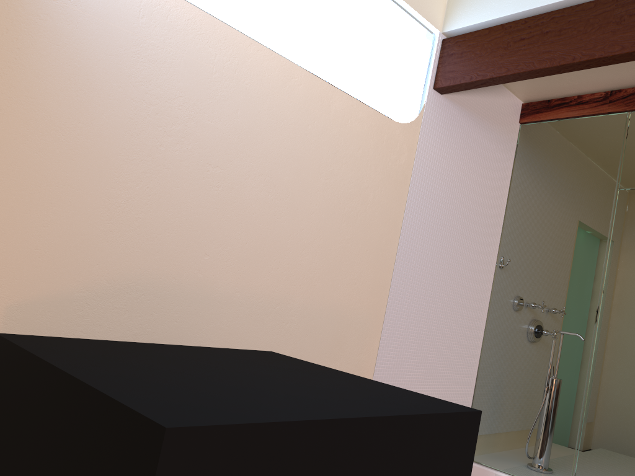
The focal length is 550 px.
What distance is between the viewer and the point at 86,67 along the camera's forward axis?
5.64 feet

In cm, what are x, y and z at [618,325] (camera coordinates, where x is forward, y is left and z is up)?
(305, -167, -36)

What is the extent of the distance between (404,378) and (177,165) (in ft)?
5.76

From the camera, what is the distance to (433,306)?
3.15m

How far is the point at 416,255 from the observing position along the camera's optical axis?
9.83ft

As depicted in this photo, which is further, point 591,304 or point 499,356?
point 499,356

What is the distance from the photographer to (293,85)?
2.32 m

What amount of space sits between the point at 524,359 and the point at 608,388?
0.49 m

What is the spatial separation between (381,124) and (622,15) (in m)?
1.13

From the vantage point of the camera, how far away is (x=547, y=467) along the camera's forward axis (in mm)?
3188

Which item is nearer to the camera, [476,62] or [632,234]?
[476,62]

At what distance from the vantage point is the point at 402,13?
288 cm

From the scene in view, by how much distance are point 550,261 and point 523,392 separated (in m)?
0.82

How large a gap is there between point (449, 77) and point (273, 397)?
2.39 meters

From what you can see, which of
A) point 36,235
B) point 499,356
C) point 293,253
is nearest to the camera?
point 36,235

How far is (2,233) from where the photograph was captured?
157 cm

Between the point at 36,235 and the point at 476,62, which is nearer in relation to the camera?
the point at 36,235

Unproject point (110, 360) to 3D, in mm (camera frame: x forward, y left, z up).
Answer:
(1182, 446, -216)

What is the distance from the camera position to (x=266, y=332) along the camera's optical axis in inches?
90.6

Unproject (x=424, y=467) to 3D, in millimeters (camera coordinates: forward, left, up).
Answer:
(1193, -232, -451)

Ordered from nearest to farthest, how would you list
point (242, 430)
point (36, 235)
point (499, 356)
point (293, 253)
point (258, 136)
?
point (242, 430) < point (36, 235) < point (258, 136) < point (293, 253) < point (499, 356)

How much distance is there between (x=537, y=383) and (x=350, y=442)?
2.65 metres

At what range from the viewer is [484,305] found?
3.57 meters
